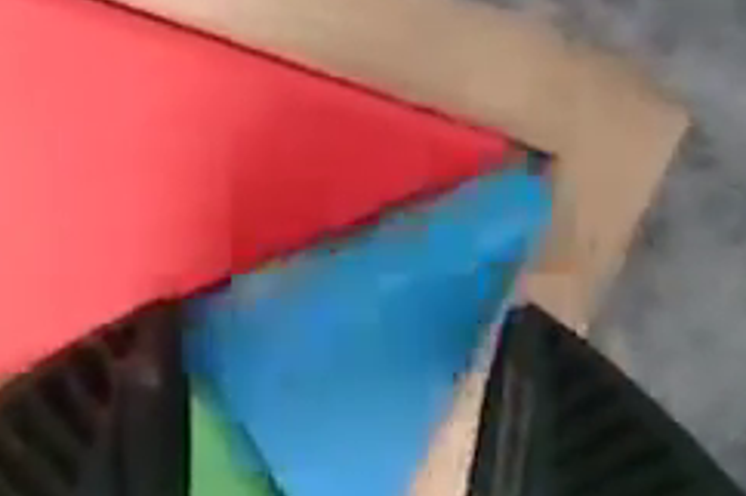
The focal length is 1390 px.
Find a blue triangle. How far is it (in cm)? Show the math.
Position in the image: (337, 349)
Endpoints: (248, 276), (458, 380)
Size in pixels = sqrt((458 - 248)^2 + (380 - 276)^2) = 234 px
Actual size: about 2.2 cm
Distance = focal length * actual size / size in pixels = 1390 * 2.2 / 234 = 13.1 cm
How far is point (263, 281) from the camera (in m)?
0.13
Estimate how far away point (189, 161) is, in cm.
12.7
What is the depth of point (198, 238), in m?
0.13
